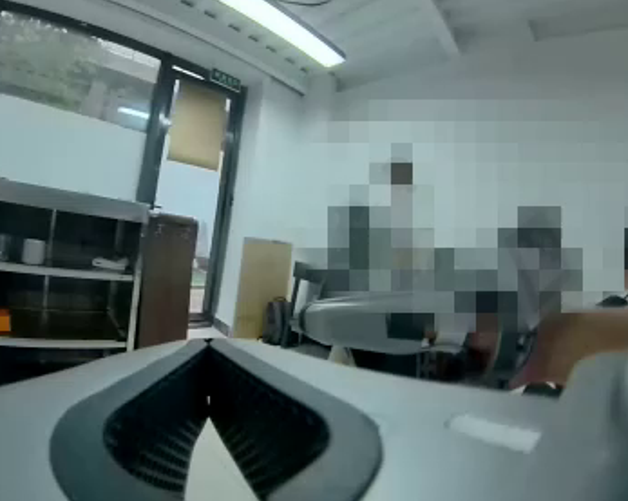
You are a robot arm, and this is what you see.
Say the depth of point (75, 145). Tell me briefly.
The distance from the camera to point (75, 145) is 1.45 meters.
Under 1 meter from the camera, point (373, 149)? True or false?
false
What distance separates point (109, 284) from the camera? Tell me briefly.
In this image, the depth of point (109, 284) is roughly 1.38 meters.
